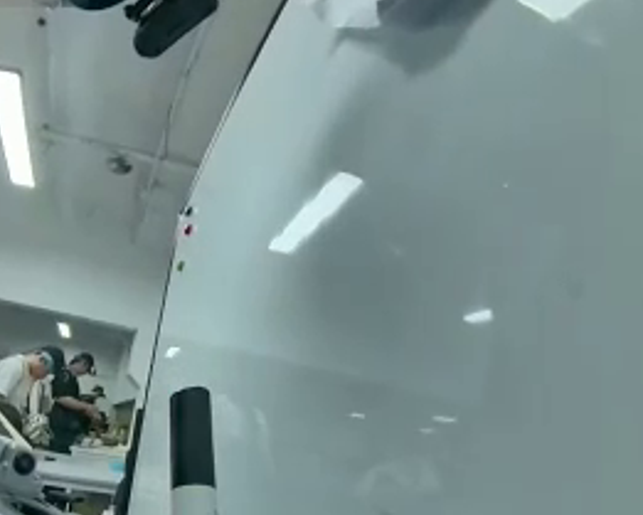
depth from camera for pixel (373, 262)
18.2 cm.
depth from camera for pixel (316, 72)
28.5 cm.
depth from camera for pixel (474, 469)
10.7 cm.
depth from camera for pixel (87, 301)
435.4 cm.
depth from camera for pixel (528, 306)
11.4 cm.
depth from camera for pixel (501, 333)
11.9 cm.
